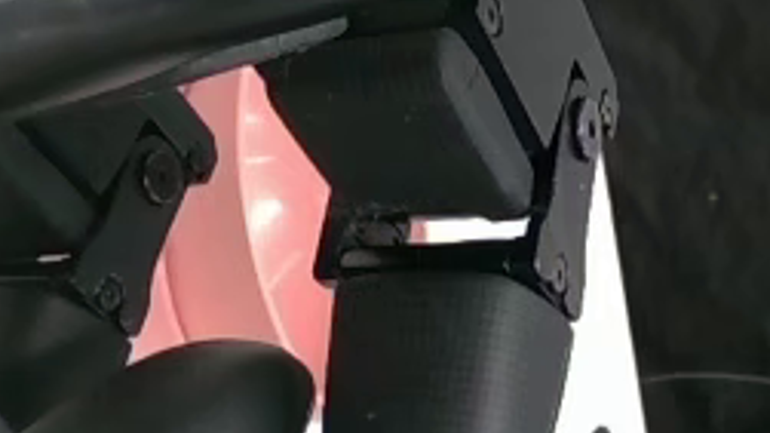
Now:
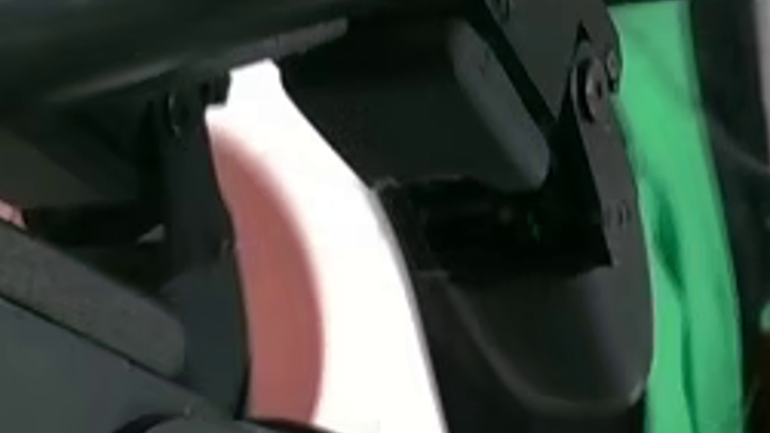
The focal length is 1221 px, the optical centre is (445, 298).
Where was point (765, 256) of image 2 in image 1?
out of view
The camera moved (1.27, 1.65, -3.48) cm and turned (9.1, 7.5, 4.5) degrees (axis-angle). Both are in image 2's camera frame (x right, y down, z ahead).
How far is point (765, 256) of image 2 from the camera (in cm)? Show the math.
In image 1: out of view, so can't triangulate
Depth by eye ≈ 134.4 cm
